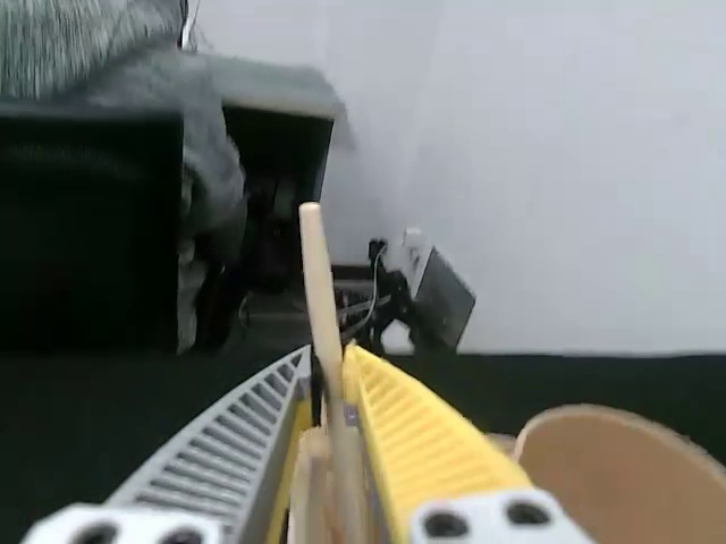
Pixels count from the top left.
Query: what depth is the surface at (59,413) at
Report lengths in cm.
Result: 37.6 centimeters
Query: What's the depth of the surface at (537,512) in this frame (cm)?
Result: 7.4 centimeters
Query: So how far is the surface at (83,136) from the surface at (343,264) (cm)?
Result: 134.5 centimeters
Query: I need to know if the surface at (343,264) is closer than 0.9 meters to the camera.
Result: nope
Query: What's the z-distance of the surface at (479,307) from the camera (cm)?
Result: 122.6 centimeters
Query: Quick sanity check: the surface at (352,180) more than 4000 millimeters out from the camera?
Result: nope
